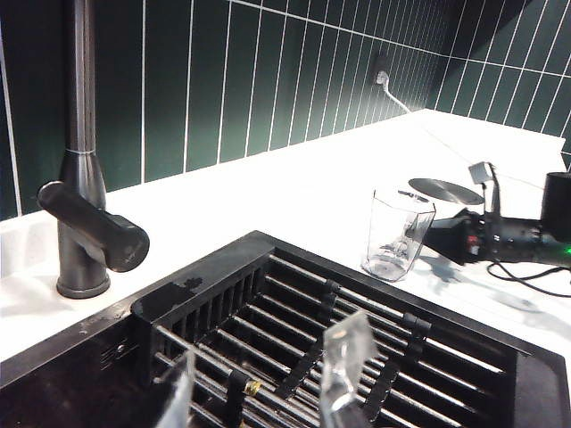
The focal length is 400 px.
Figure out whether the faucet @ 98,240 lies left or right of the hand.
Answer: Looks like left.
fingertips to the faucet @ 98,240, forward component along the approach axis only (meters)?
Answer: 0.203 m or so.
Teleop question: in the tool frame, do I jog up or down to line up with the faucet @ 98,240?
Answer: Shift down.
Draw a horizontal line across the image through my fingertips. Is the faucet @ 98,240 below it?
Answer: No.
